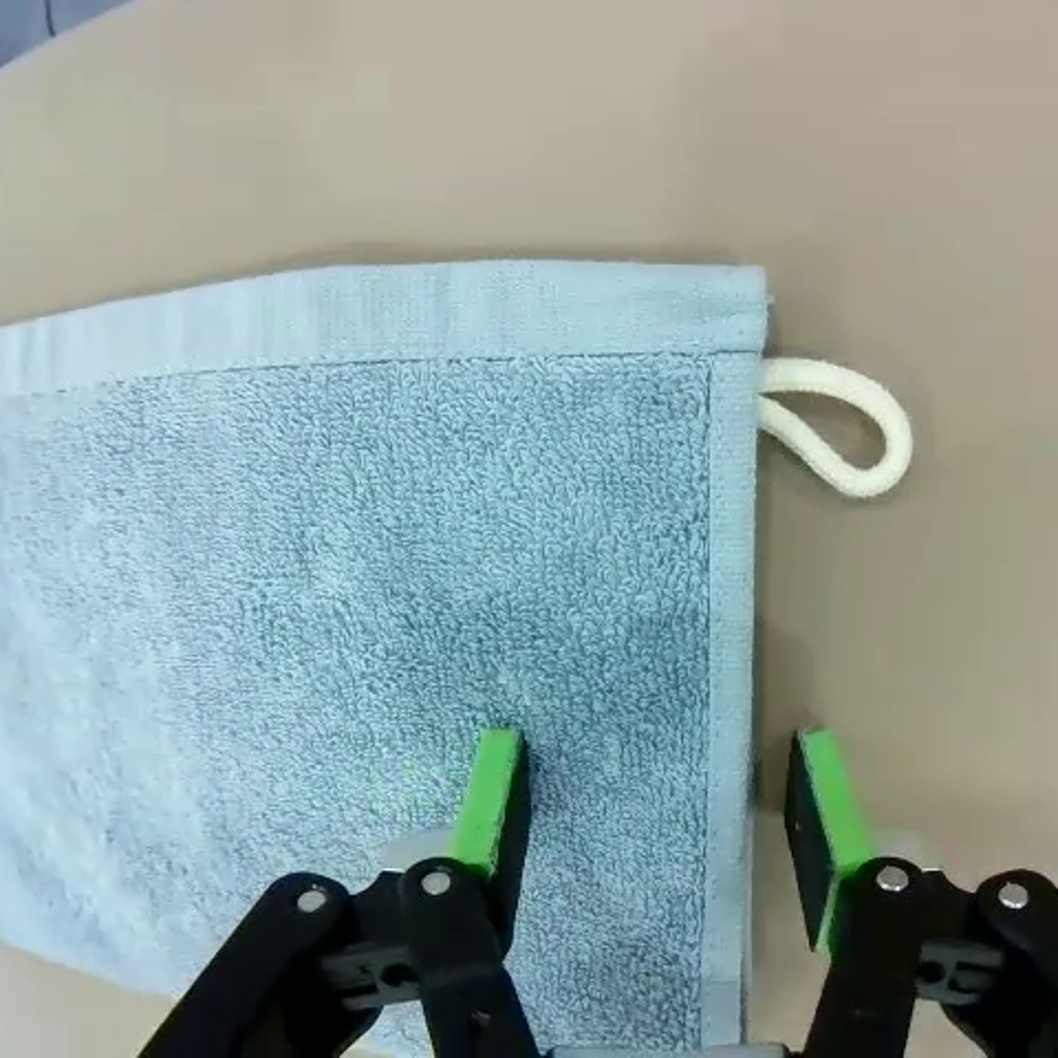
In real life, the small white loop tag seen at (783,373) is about 1.2 inches long.
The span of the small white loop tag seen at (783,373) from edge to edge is 0.7 inches.
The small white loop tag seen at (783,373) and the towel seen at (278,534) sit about 4.0 inches from each other.
